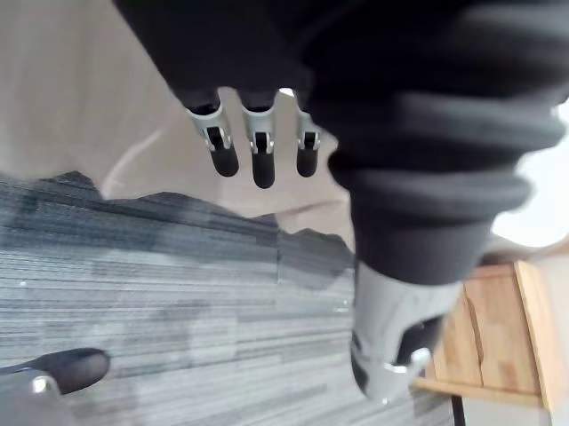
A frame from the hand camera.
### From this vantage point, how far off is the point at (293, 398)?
About 735 millimetres.

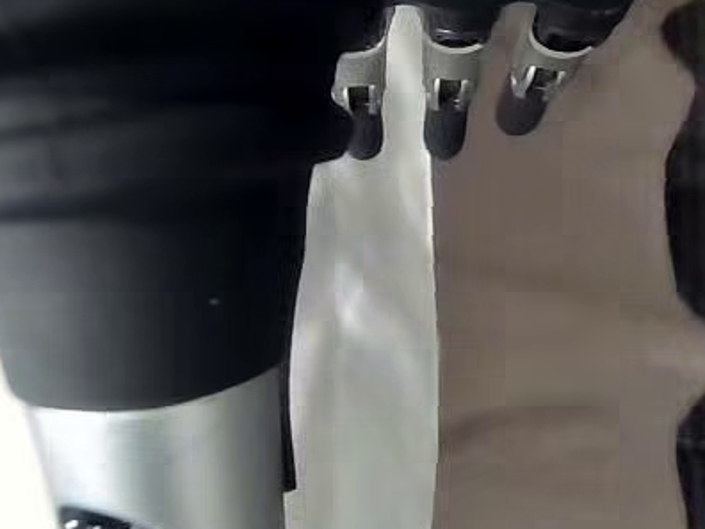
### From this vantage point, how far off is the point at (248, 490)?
About 64 millimetres.

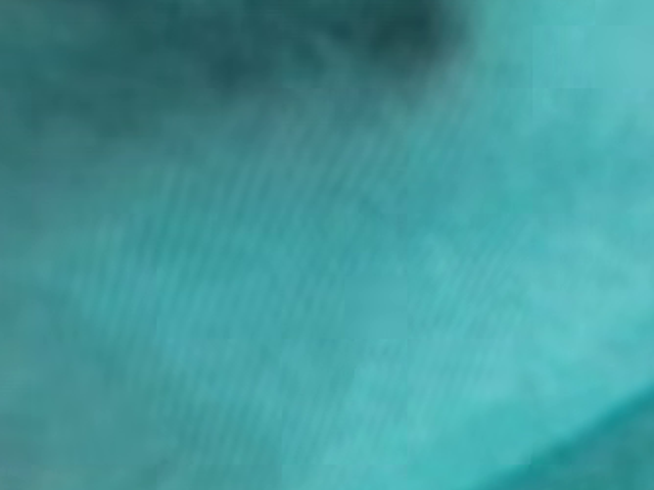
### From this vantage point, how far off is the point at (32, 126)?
About 50 millimetres.

